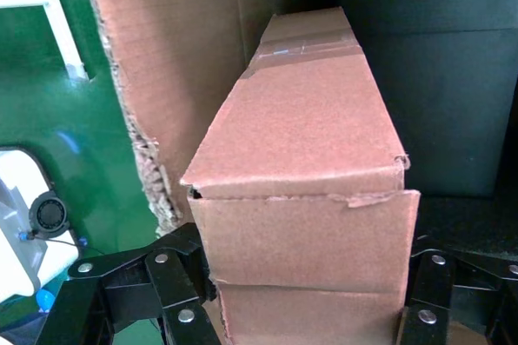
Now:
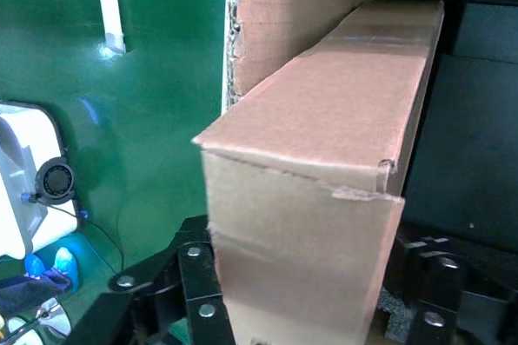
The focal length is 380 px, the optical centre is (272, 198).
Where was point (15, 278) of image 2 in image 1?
[30, 315]
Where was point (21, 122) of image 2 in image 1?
[3, 165]
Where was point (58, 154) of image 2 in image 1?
[46, 189]
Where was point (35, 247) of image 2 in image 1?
[42, 281]
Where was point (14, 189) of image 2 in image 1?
[10, 230]
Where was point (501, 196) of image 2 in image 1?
[418, 150]
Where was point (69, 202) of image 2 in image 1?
[66, 232]
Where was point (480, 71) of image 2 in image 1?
[372, 45]
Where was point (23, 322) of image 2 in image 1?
out of view
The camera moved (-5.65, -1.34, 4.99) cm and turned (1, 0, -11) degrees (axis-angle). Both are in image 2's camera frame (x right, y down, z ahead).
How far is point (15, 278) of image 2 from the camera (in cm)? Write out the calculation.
Match in image 1: (30, 315)
Lens distortion: small
Corrected for the turn = (30, 315) rotated by (-1, 0, 11) degrees = (10, 274)
Parallax in x = 10 - 15 = -5 px, too small to triangulate
Depth by eye: about 182.1 cm
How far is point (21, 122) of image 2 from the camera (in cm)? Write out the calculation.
Match in image 1: (3, 165)
Lens distortion: small
Corrected for the turn = (3, 165) rotated by (-1, 0, 11) degrees = (14, 121)
Parallax in x = 14 - 21 = -7 px, too small to triangulate
Depth by eye: about 152.9 cm
